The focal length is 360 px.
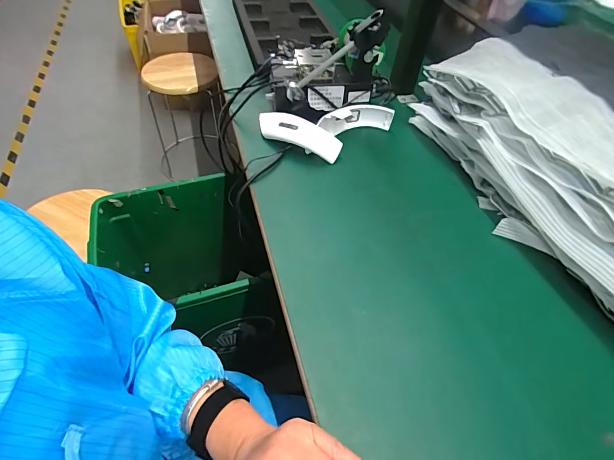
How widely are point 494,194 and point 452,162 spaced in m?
0.10

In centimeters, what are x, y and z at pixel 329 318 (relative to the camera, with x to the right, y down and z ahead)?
(2.8, 11.0, 44.3)

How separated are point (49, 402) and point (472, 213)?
557 millimetres

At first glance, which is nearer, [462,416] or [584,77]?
[462,416]

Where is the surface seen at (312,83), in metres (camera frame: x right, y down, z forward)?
(0.009, -0.259, 0.631)

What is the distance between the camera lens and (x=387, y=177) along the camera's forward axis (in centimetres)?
61.7

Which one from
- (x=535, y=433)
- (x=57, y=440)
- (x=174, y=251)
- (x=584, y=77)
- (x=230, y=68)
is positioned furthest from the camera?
(x=174, y=251)

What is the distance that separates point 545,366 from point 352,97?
513 mm

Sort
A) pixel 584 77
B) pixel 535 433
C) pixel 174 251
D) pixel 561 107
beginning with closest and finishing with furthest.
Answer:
pixel 535 433 → pixel 561 107 → pixel 584 77 → pixel 174 251

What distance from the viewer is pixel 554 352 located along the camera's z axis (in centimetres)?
41.2

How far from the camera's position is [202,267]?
983mm

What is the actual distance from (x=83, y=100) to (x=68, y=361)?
1.92m

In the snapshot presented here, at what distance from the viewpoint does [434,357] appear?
1.357 feet

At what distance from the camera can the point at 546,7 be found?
4.144 feet

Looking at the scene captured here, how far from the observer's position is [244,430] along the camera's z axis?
33.6cm

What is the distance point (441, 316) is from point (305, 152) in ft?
1.12

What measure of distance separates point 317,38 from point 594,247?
703mm

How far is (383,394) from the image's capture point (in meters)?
0.39

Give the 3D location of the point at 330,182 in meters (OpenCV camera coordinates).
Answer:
(0.039, -0.080, 0.599)

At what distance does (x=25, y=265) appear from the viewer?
215mm

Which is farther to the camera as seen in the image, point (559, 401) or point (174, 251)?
point (174, 251)

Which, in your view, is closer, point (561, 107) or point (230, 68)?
point (561, 107)

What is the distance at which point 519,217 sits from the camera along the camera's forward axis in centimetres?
54.5
